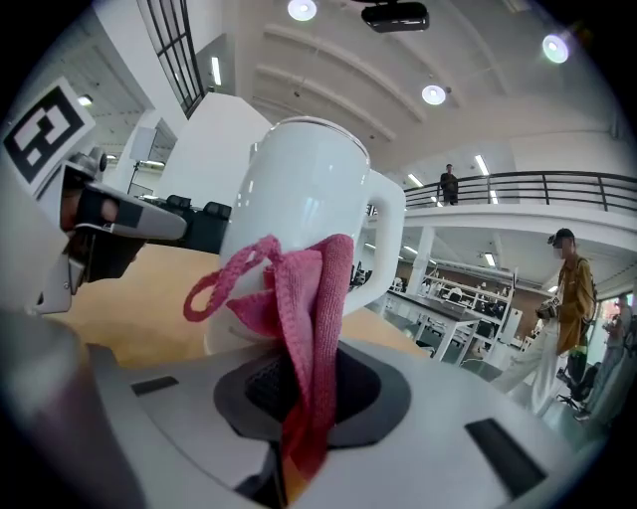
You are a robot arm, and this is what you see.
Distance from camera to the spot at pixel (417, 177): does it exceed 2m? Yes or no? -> Yes
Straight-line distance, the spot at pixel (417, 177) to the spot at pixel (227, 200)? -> 5.68m
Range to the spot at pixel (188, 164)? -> 1.76m
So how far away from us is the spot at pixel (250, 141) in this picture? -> 2.10m
